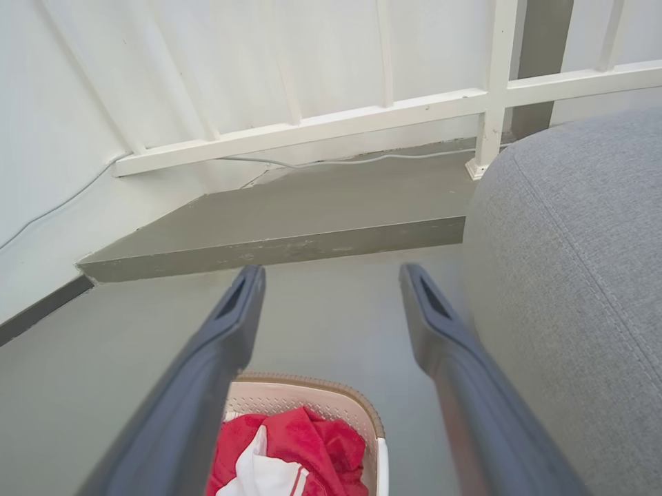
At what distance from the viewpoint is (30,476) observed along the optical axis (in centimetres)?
51.4

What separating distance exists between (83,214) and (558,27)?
1153 mm

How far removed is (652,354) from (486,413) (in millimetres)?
202

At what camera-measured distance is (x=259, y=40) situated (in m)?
0.781

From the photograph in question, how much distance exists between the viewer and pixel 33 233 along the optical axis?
722mm

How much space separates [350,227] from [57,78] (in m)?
0.666

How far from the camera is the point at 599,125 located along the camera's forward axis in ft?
1.107

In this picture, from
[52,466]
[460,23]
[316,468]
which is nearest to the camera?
[316,468]

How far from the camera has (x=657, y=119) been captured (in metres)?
0.313

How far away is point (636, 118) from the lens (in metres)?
0.326

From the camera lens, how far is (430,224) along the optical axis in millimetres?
687

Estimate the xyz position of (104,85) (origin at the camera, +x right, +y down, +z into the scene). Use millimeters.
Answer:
(-474, -342, 679)

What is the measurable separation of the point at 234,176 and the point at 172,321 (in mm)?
452

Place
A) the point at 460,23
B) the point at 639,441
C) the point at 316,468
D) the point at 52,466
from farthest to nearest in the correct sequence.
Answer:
the point at 460,23, the point at 52,466, the point at 316,468, the point at 639,441

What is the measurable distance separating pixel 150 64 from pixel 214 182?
32.5 cm

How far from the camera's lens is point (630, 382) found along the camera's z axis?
0.636ft

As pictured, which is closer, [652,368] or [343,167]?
[652,368]

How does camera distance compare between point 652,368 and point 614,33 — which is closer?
point 652,368

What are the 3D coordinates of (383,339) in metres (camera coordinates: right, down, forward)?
(0.091, 0.157, 0.582)

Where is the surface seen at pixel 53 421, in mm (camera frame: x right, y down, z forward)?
(-505, 318, 583)

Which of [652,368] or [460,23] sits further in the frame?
[460,23]

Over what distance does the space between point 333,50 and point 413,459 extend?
0.833 meters

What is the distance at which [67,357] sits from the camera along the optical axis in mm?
693
